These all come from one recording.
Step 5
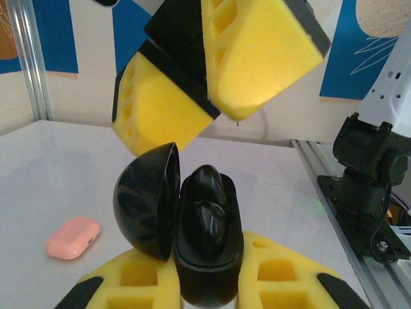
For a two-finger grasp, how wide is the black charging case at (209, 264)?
Roughly 1.7 inches.

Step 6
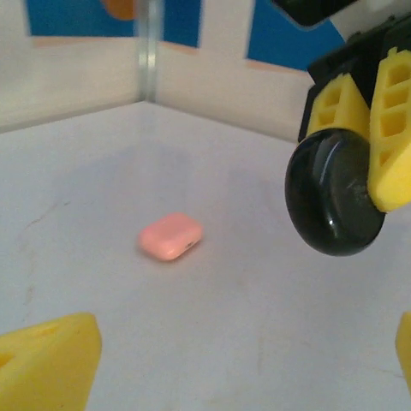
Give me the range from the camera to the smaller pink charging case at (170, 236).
Maybe 12.1 inches.

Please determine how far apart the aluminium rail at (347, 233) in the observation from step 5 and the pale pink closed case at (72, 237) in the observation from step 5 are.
Roughly 14.3 inches in a straight line.

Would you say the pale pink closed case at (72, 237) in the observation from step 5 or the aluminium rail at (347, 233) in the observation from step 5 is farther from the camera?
Farther: the aluminium rail

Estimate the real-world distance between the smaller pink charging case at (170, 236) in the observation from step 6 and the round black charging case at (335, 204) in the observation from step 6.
Somewhere around 8.6 inches.

